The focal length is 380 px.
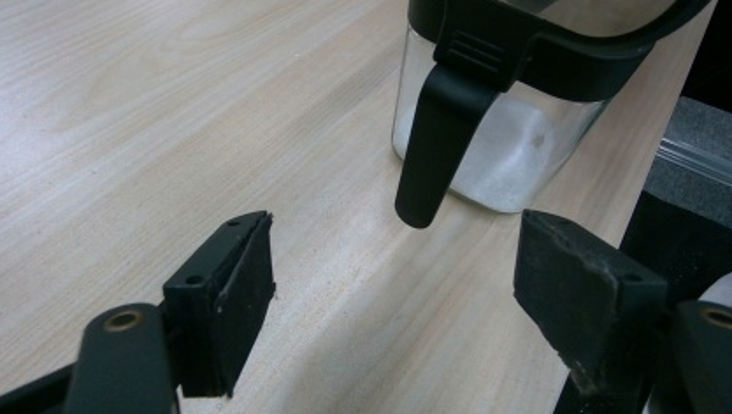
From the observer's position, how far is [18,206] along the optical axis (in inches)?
6.27

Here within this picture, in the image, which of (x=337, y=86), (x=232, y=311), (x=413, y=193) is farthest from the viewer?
(x=337, y=86)

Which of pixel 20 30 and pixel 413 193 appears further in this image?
pixel 20 30

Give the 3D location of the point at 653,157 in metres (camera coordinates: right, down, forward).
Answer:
(0.149, -0.026, 0.196)

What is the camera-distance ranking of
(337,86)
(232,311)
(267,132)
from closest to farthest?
(232,311)
(267,132)
(337,86)

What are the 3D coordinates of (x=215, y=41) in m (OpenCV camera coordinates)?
(-0.092, -0.101, 0.230)

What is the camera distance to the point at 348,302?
0.474 feet

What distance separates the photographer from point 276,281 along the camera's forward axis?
14.7 cm

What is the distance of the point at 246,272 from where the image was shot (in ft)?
0.257

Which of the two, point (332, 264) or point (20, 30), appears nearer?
point (332, 264)

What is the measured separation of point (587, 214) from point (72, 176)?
0.764 ft

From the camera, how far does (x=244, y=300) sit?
3.07 inches

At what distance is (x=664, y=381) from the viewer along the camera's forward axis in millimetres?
63

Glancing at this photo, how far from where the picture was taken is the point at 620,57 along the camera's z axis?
9.2cm

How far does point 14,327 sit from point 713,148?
4.557 feet

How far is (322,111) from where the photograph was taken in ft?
0.657

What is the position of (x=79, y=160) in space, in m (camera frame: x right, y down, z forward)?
(-0.132, -0.021, 0.174)

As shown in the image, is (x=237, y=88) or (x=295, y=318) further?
(x=237, y=88)

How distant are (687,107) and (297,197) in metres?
1.370

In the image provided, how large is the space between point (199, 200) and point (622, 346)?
0.513 ft

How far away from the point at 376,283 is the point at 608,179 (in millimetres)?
127

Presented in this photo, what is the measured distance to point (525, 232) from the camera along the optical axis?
0.310 feet

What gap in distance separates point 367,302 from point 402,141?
0.232 feet
